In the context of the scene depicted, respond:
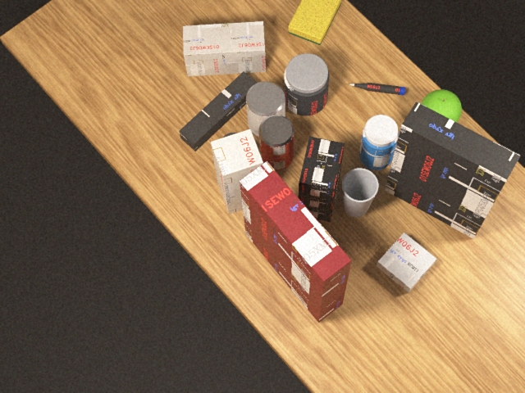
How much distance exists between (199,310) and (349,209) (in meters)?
1.02

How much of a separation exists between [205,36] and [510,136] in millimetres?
1324

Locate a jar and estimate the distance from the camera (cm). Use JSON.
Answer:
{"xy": [306, 84], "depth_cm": 188.1}

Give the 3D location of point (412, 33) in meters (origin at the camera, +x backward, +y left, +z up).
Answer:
(-3.085, -0.466, 0.507)

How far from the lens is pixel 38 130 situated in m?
2.99

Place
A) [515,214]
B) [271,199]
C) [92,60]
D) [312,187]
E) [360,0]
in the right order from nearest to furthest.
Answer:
[271,199] → [312,187] → [515,214] → [92,60] → [360,0]

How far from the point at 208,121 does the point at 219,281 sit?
31.8cm

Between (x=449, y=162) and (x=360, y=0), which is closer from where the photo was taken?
(x=449, y=162)

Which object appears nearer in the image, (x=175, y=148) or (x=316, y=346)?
(x=316, y=346)

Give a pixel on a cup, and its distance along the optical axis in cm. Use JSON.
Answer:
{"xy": [358, 190], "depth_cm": 189.3}

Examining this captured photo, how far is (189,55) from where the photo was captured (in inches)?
76.31

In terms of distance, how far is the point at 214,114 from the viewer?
1.95 metres

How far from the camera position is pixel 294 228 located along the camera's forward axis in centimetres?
160.5

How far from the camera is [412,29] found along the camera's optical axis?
10.138ft

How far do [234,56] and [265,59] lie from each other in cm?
6.4

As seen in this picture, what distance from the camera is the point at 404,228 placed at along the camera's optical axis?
189.2 centimetres

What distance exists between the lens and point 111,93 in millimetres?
2010

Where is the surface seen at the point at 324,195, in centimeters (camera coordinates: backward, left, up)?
(-177.4, -11.1, 0.2)

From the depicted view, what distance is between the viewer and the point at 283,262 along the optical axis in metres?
1.75
